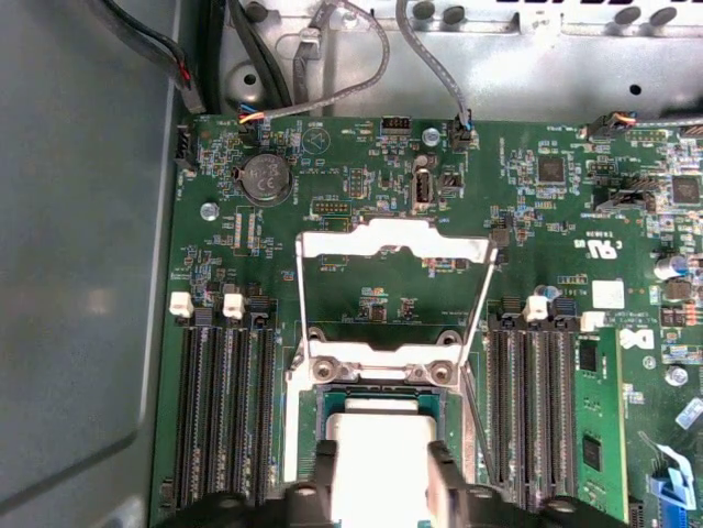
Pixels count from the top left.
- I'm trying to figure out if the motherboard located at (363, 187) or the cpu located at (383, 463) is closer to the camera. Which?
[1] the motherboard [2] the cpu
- 2
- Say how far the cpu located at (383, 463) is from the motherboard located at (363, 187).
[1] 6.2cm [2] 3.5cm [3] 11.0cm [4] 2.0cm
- 3
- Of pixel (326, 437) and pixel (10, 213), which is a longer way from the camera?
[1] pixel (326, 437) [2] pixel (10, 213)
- 1
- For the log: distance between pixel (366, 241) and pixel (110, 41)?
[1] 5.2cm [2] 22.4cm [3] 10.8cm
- 3
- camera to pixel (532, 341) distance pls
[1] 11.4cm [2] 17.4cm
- 2
